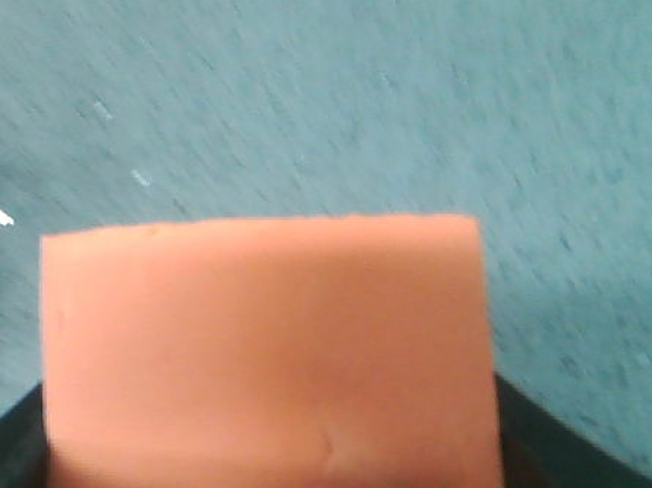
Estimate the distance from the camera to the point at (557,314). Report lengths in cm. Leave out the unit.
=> 24.1
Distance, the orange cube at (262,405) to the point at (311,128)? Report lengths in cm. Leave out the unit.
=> 19.4
